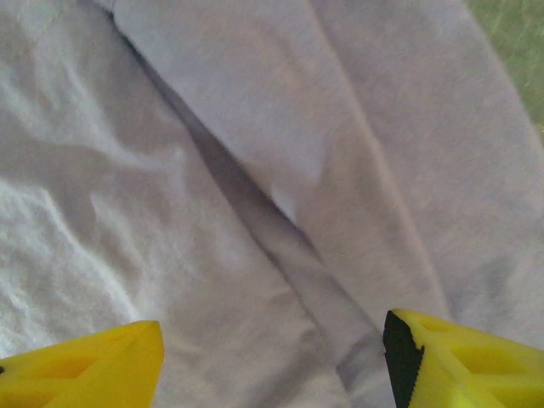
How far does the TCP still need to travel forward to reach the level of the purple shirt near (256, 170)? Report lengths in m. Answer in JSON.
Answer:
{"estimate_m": 0.046}
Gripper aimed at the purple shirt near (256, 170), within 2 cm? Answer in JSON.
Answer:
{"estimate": false}
